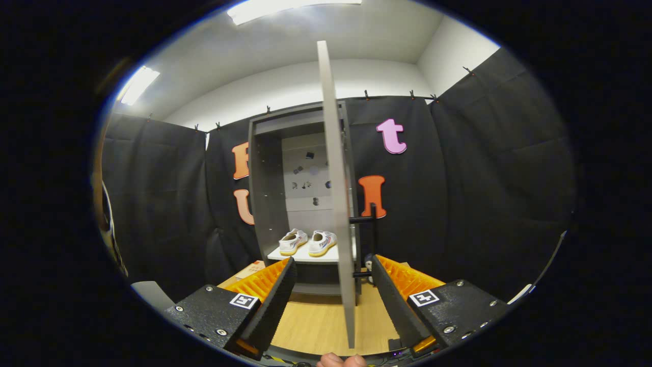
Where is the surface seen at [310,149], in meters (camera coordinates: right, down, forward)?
(-0.105, -0.240, 0.824)

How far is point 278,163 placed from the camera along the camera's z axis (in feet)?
2.567

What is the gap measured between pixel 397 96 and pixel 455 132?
20.52 inches

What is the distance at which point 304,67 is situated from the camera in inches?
47.37

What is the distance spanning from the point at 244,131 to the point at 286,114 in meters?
0.744

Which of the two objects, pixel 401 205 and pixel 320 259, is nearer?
pixel 320 259

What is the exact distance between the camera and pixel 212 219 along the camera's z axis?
1.043 metres

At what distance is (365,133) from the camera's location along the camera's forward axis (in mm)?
1005

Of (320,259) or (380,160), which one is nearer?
(320,259)

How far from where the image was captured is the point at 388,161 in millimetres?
985

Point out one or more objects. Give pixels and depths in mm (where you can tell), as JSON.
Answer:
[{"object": "wooden floor", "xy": [318, 321]}, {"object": "tall grey shoe cabinet", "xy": [266, 193], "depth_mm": 642}, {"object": "cardboard box", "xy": [250, 270]}]

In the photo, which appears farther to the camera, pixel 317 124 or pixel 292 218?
pixel 292 218

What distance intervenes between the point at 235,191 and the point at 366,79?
1.477 metres

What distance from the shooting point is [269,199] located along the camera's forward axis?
66.9cm

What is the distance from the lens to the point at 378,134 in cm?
99.3

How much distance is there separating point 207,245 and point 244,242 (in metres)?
0.323

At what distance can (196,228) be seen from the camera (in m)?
0.908

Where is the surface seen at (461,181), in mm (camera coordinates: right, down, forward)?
(823, -65, 815)
